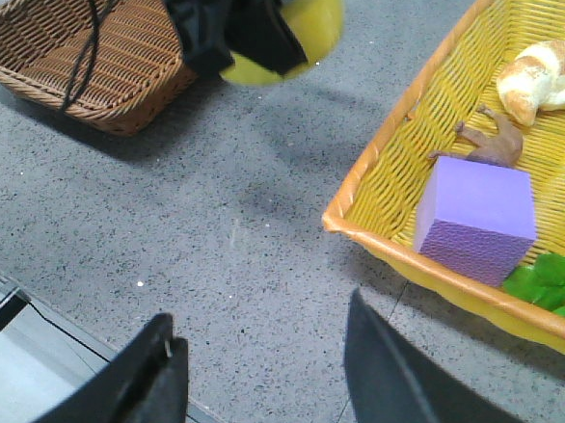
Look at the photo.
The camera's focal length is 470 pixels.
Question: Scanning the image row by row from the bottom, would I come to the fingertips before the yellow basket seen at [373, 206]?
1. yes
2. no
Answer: 1

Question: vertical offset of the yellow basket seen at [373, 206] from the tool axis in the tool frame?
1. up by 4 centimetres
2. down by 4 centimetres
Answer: 2

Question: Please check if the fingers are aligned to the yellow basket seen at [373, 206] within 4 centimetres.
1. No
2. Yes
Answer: 1

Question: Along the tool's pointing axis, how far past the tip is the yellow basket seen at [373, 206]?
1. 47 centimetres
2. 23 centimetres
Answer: 2

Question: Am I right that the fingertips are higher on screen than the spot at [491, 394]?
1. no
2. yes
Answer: 2

